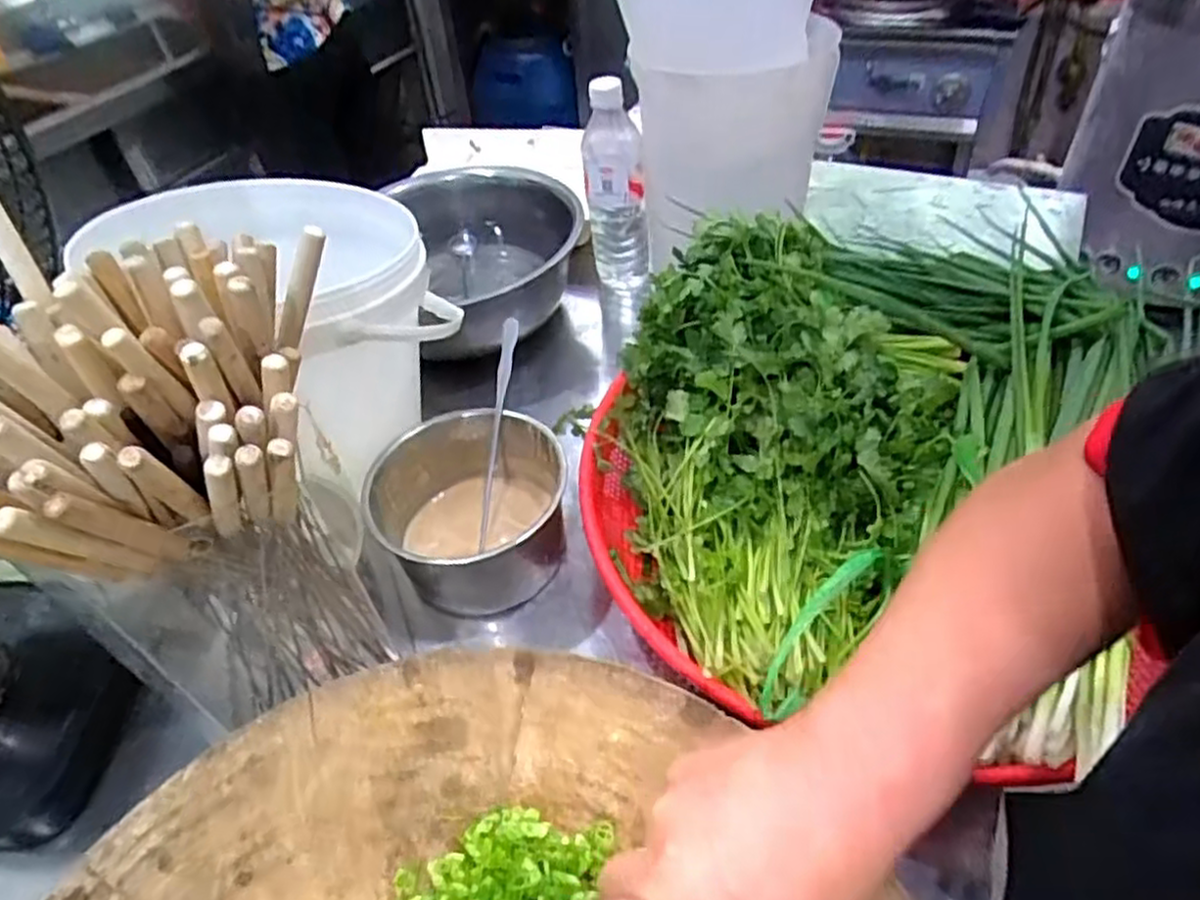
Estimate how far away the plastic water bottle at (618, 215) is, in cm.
80.3
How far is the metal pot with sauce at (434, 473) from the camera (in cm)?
59.7
